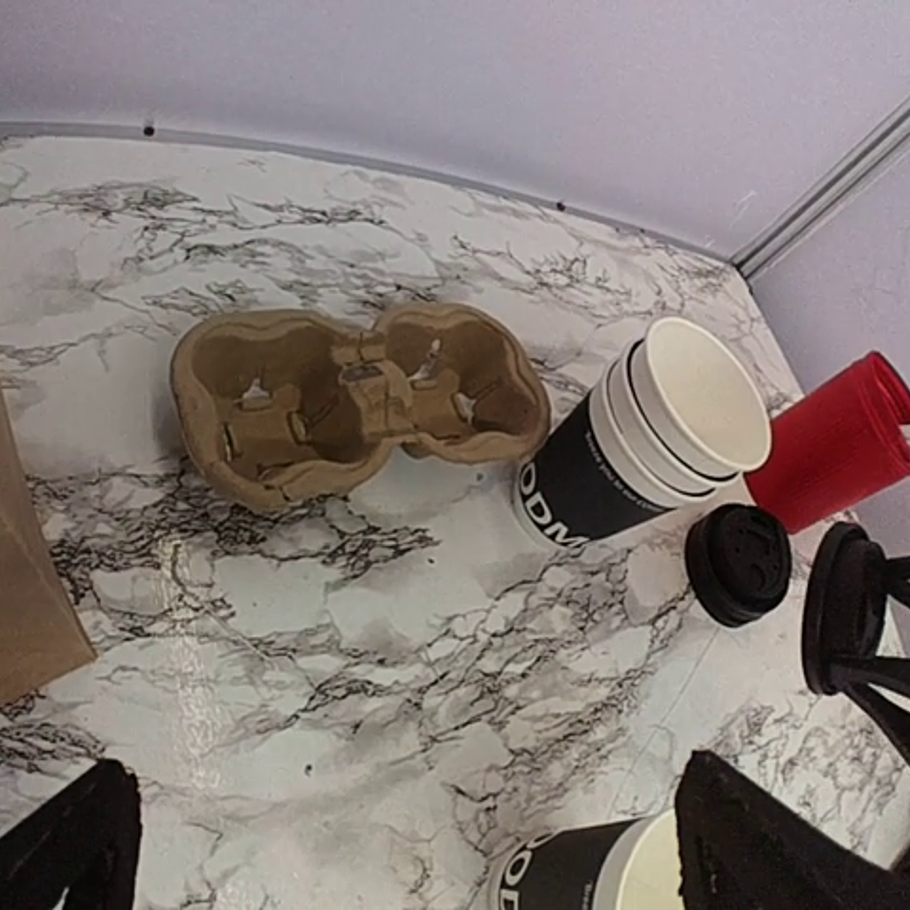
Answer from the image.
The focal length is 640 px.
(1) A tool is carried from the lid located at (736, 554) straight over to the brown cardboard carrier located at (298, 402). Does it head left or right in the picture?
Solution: left
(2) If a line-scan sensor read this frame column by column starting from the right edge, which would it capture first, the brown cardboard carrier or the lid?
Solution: the lid
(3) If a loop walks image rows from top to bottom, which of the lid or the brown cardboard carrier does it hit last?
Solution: the lid
